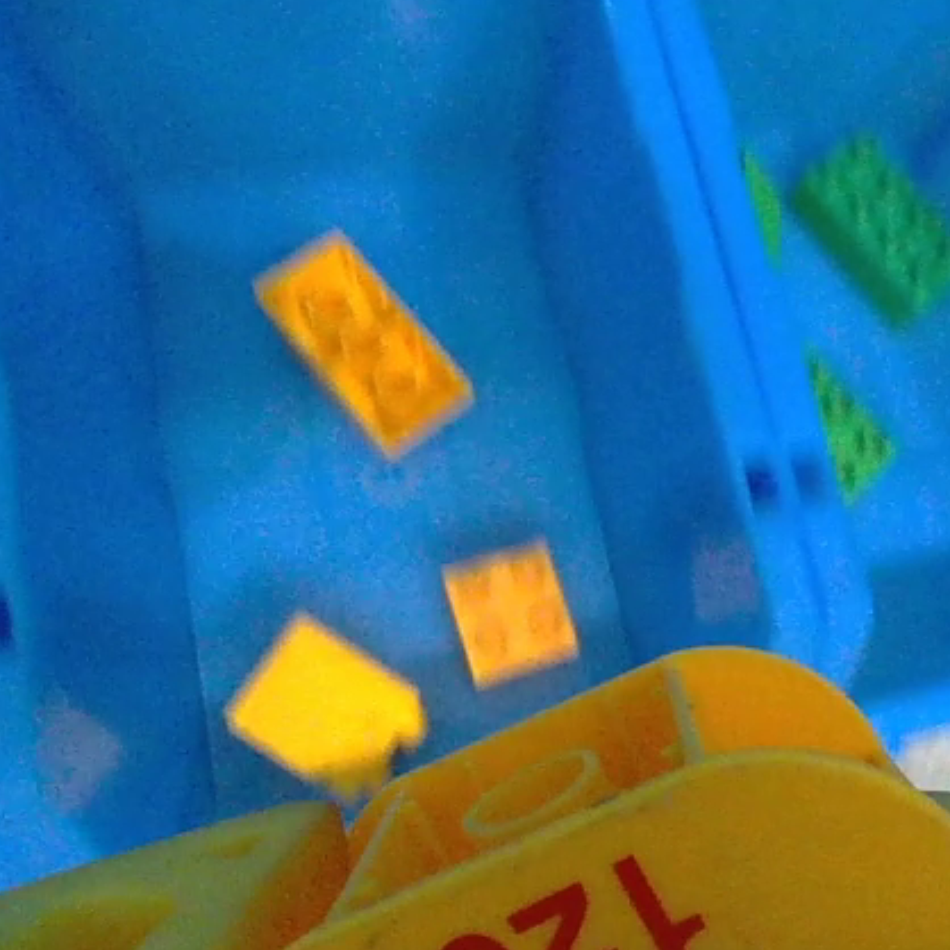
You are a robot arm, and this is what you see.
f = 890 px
- grip width for the yellow brick at <517, 630> (metres): 0.030
- the yellow block at <330, 301> grip opening (metres): 0.034
- the yellow block at <330, 301> tip-to-tip length (metres): 0.066
- dist the yellow block at <330, 301> to the yellow brick at <517, 630> (metres): 0.113
